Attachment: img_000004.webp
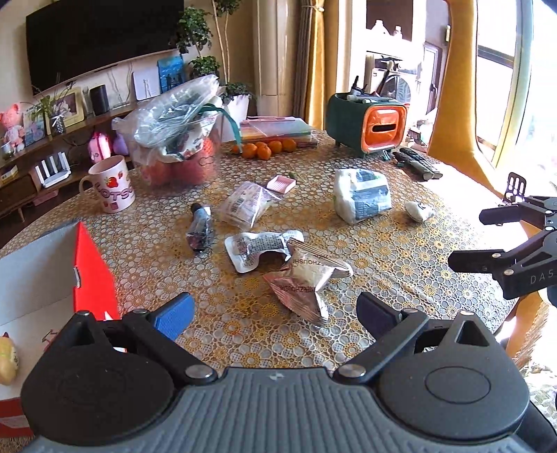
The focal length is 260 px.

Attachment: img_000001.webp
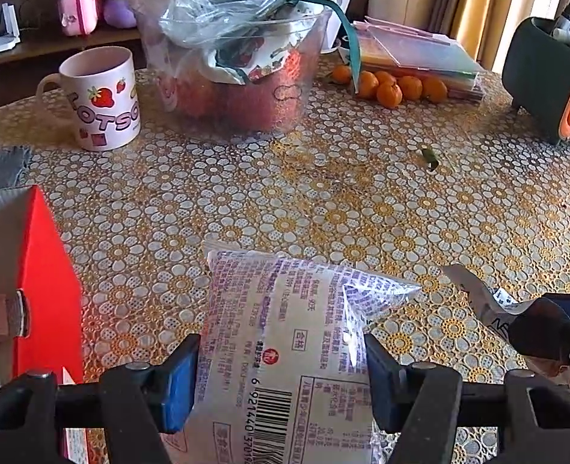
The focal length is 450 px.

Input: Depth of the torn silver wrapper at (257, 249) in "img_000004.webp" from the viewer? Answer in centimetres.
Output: 35.6 centimetres or so.
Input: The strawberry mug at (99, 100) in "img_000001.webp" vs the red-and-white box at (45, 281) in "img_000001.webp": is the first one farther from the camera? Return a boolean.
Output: True
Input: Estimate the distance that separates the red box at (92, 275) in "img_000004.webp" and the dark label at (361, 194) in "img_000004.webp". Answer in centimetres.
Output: About 40.6 centimetres.
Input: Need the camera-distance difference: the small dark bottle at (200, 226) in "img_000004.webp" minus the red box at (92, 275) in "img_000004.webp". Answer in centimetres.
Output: Roughly 11.8 centimetres farther from the camera.
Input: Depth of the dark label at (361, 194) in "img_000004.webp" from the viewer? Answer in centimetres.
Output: 41.4 centimetres from the camera.
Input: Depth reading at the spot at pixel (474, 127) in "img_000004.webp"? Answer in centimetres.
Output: It's 66.4 centimetres away.
